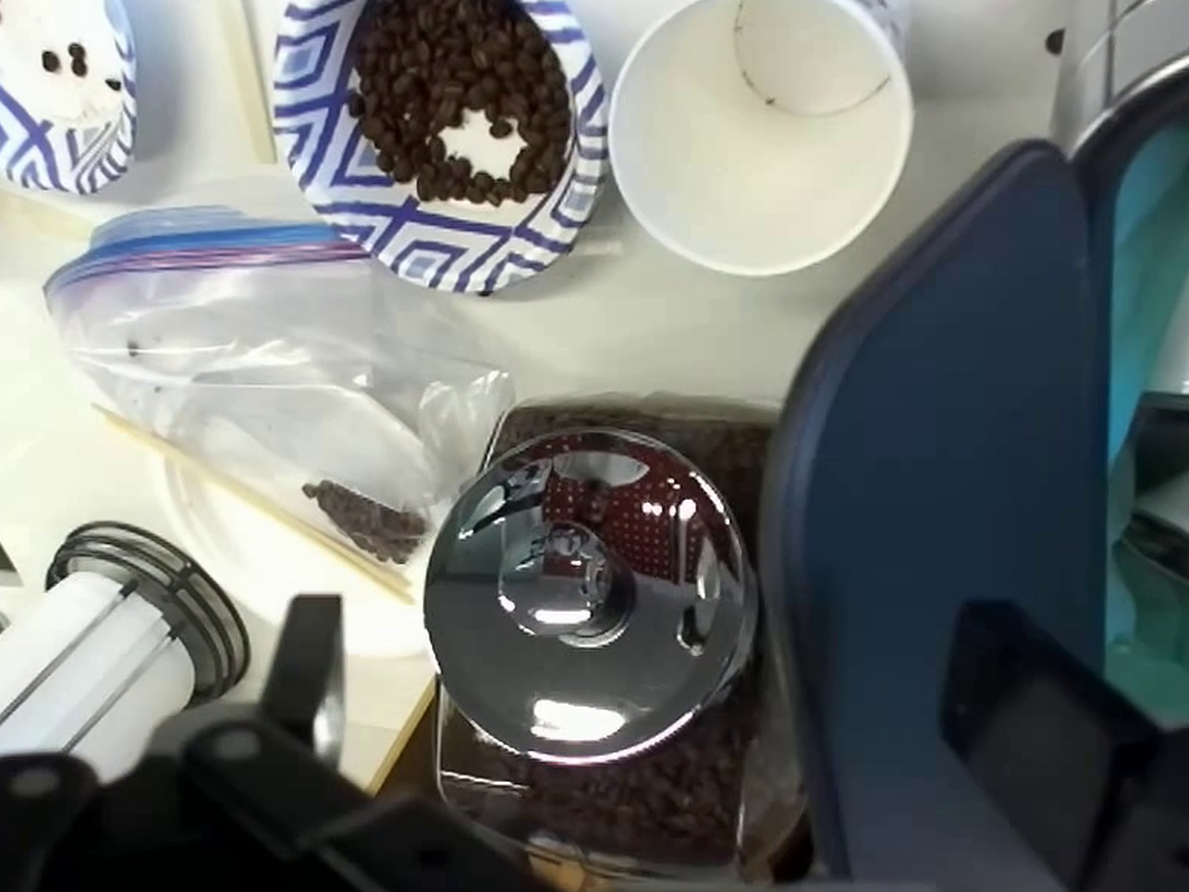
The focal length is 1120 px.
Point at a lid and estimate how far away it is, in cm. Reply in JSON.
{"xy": [587, 593], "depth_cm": 40.9}
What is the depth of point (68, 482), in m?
0.795
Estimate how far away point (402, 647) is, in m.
0.725
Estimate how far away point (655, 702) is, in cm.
39.7
